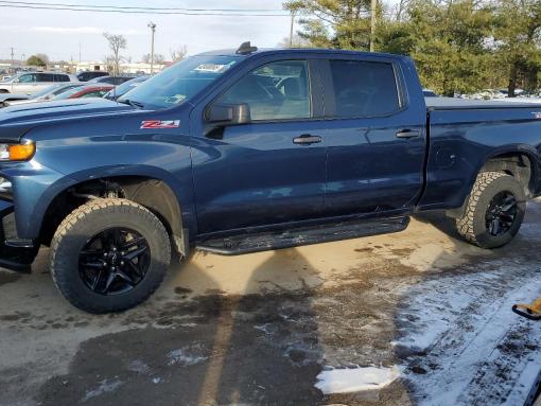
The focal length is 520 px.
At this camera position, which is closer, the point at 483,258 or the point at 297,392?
the point at 297,392

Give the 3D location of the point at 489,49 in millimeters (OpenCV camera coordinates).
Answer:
(9166, -6443, 22089)

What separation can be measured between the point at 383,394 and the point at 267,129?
79.2 inches

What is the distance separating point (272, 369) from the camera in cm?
308

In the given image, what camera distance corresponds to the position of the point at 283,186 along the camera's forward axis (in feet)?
13.3

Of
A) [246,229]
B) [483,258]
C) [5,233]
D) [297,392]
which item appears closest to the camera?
[297,392]

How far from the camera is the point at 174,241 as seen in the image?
4181 millimetres

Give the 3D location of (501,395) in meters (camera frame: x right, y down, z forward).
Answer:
(1.25, 1.05, 2.89)

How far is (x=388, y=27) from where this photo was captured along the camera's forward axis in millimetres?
25049

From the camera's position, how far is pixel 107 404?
8.94 ft

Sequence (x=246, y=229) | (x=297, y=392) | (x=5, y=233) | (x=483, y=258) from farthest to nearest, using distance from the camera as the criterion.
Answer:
(x=483, y=258)
(x=246, y=229)
(x=5, y=233)
(x=297, y=392)

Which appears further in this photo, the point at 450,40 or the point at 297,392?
the point at 450,40

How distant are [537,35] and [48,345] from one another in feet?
79.0

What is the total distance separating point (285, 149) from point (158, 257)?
48.7 inches

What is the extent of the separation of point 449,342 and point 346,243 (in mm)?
2128

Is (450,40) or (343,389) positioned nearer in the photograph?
(343,389)

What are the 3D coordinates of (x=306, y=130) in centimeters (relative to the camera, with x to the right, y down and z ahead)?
(28, -56, 408)

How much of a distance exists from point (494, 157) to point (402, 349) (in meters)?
2.71

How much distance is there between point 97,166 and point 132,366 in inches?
50.4

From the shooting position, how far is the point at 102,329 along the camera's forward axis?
351 centimetres

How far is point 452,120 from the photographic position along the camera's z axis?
4.80 m

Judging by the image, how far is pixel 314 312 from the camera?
12.6 feet

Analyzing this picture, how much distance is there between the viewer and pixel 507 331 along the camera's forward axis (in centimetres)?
362
